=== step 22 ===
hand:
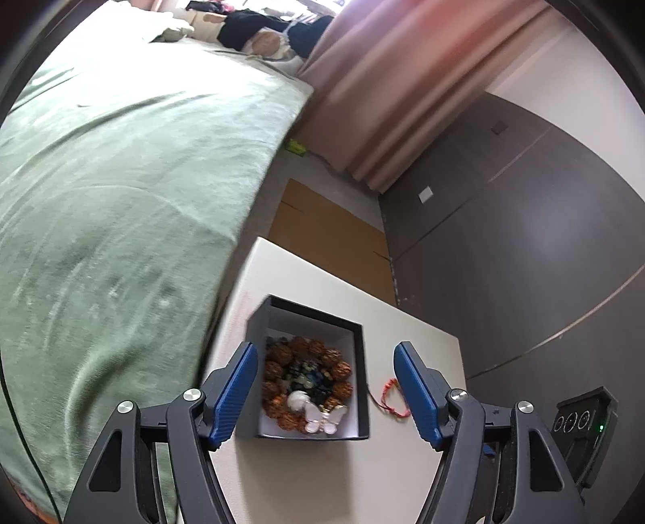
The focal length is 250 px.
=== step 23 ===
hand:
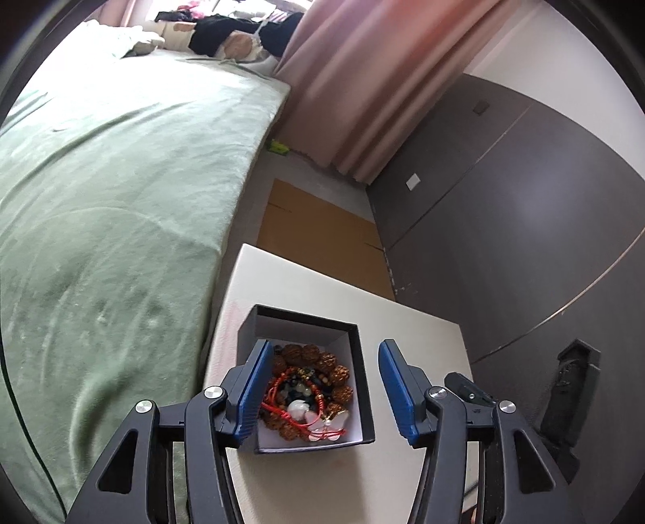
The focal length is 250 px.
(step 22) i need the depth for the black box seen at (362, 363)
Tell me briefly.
Maybe 21.9 cm.
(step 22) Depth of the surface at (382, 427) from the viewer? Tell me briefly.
Roughly 25.5 cm from the viewpoint.
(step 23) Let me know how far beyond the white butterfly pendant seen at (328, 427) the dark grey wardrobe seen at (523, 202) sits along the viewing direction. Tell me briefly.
44.9 cm behind.
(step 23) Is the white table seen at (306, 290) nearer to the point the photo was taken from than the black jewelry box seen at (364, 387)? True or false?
False.
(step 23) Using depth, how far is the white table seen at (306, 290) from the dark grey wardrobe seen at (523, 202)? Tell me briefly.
Straight line: 84.1 cm.
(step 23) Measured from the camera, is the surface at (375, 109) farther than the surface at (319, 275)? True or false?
True.
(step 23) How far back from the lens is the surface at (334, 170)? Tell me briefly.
The camera is 161.0 cm from the surface at (334, 170).
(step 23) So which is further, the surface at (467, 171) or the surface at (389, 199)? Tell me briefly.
The surface at (389, 199) lies farther out.
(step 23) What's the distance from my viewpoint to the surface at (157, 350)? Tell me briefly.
It's about 17.3 cm away.
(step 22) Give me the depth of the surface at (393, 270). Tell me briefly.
The surface at (393, 270) sits about 126.1 cm away.
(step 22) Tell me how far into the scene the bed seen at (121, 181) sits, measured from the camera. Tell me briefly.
Roughly 21.3 cm from the viewpoint.
